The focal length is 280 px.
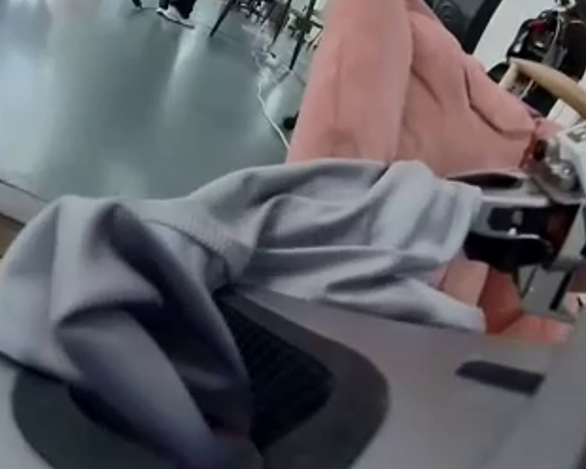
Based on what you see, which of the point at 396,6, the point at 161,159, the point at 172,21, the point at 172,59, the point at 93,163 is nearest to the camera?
the point at 396,6

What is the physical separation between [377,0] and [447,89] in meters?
0.166

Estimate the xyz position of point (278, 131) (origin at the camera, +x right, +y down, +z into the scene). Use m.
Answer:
(-0.047, -0.444, 1.210)

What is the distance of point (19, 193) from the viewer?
391 millimetres

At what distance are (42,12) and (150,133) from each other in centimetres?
109.1

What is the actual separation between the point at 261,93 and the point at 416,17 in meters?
1.263

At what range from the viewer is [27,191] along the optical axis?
1.317 ft

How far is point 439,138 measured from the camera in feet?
1.169

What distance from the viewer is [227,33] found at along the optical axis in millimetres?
2112

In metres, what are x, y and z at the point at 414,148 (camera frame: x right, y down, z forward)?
(0.154, -0.096, 0.350)

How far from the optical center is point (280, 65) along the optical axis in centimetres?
206.3

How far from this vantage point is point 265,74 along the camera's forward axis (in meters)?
1.707

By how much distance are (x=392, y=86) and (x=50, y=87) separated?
933 millimetres

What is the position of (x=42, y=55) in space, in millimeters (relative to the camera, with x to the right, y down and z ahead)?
(-879, -605, 606)

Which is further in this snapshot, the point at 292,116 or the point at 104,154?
the point at 292,116

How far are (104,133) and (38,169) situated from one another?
23.7cm

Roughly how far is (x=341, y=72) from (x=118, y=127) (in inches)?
28.88

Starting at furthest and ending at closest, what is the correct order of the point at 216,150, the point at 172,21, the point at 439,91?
the point at 172,21 > the point at 216,150 > the point at 439,91

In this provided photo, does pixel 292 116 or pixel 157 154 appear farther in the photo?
pixel 292 116

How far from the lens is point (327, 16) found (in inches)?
8.45

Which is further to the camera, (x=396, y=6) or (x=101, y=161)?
(x=101, y=161)

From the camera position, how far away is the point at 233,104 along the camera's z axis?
3.794ft

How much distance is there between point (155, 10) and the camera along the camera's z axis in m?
1.598
